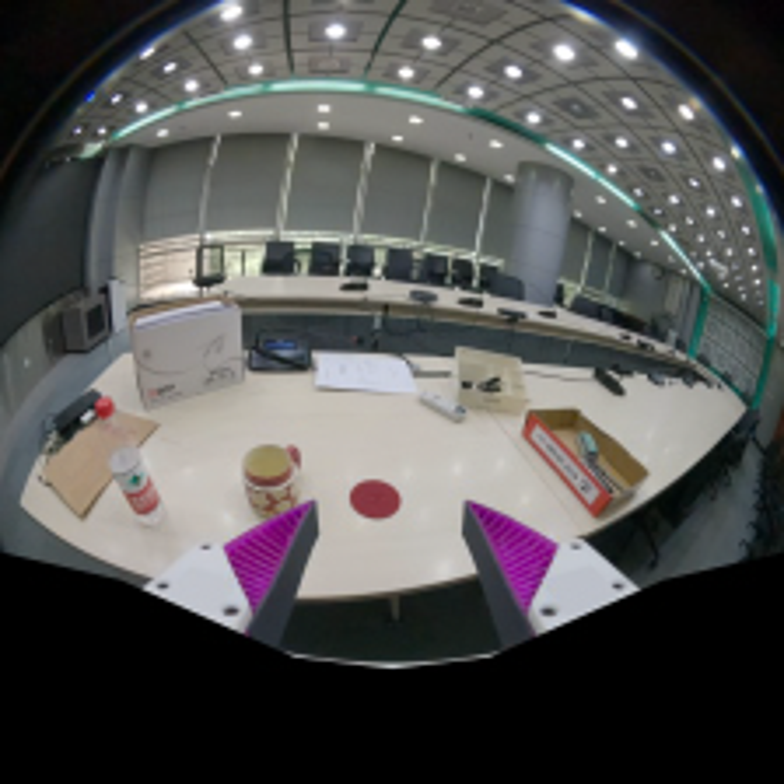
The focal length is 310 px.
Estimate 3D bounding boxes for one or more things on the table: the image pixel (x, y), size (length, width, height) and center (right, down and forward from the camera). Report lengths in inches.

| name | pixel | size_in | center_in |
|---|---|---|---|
| patterned ceramic mug | [271, 474] | [4.0, 3.4, 3.7] | [-7.5, 5.7, 17.9] |

